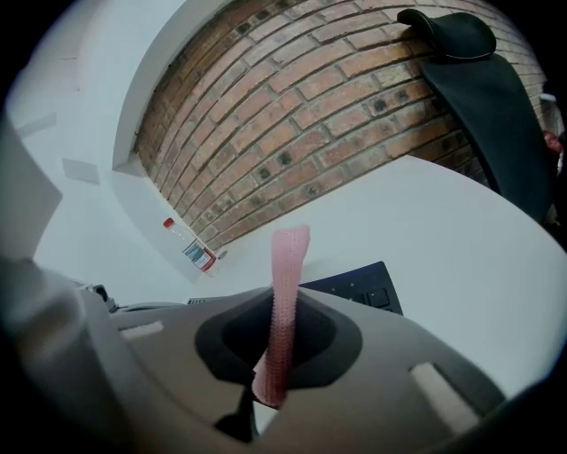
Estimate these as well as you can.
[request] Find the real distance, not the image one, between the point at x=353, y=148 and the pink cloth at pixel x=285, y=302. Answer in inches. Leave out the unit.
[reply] 15.0
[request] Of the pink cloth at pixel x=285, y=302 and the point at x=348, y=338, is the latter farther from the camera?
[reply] No
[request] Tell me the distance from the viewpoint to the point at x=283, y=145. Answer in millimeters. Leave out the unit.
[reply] 338
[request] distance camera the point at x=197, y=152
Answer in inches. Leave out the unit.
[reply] 15.4
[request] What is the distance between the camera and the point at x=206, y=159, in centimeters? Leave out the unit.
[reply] 39.9
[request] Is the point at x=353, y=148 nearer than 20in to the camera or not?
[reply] Yes
